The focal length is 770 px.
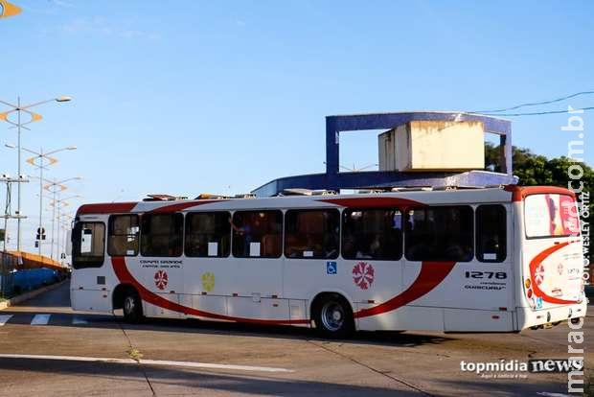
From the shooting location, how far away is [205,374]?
1103cm

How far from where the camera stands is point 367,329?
1530 cm

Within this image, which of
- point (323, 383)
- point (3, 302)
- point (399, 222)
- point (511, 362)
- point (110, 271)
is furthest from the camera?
point (3, 302)

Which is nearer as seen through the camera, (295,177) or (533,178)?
(295,177)

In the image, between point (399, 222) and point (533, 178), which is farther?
point (533, 178)

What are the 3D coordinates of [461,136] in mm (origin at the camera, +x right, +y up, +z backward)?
(6295, 2367, -29375)

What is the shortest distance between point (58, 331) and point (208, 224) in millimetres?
4141

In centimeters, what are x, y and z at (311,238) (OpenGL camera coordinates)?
(31, -84, -1617)

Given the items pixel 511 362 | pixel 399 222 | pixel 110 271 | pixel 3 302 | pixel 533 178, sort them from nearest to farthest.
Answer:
pixel 511 362 → pixel 399 222 → pixel 110 271 → pixel 3 302 → pixel 533 178

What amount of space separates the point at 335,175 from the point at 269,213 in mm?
14129

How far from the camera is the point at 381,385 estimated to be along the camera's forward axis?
10.1 meters

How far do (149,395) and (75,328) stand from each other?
31.0 feet

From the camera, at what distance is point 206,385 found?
1017cm

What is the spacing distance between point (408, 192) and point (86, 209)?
9.50m

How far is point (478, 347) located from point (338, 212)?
3.84 m

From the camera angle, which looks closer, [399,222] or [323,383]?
[323,383]

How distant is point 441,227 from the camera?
566 inches

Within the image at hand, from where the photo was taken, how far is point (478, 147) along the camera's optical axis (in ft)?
96.9

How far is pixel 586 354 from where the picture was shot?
42.9 ft

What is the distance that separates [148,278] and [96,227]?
7.72ft

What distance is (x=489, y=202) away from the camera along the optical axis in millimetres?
13734

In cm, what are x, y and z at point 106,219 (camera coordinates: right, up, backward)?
(-496, -54, -2002)

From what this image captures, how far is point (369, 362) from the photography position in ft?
40.2
